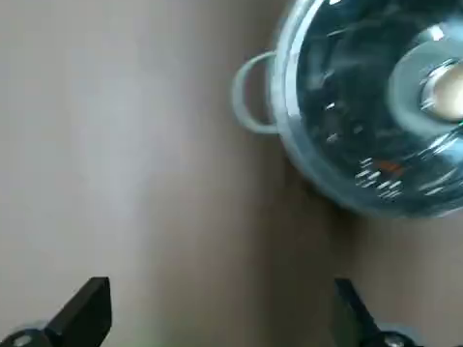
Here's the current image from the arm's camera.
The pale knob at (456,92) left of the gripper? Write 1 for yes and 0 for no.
0
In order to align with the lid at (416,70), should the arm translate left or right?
Right.
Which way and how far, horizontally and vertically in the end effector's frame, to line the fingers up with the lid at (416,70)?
Right 0.127 m, then up 0.101 m.
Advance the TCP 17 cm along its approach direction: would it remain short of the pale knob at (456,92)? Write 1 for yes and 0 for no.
0
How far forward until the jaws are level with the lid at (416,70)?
Around 0.122 m.
